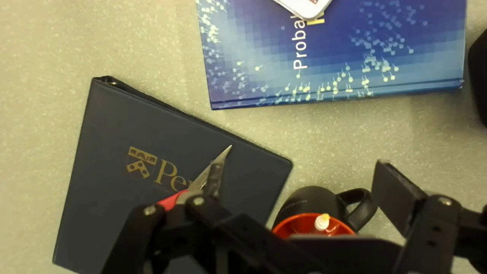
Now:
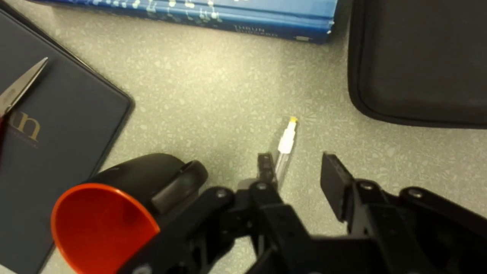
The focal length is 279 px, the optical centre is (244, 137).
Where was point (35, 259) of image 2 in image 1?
out of view
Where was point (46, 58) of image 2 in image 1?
[230, 145]
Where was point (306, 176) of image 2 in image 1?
[448, 192]
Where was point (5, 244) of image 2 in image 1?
out of view
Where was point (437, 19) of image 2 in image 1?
out of view
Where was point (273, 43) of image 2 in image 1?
[402, 99]
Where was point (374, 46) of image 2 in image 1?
out of view
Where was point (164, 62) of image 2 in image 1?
[315, 129]
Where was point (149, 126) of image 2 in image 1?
[307, 179]
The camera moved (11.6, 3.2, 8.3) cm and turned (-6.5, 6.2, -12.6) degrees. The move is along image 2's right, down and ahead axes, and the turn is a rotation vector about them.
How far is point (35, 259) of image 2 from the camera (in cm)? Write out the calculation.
Same point in image 1: out of view, so can't triangulate
Depth: about 33.1 cm
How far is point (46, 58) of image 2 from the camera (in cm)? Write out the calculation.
Same point in image 1: (230, 145)
Lens distortion: small
With the camera's turn undone = (230, 145) rotated by (6.5, -6.2, 12.6) degrees = (202, 107)
Shift in x = 202 - 46 = 156 px
Pixels from centre = 202 - 244 = -42 px
Depth = (focal length * move right - pixels from centre * move ahead) / shift = (279 * 11.6 - (-42) * 8.3) / 156 = (3236.4 - (-348.6)) / 156 = 3585 / 156 = 23.0 cm
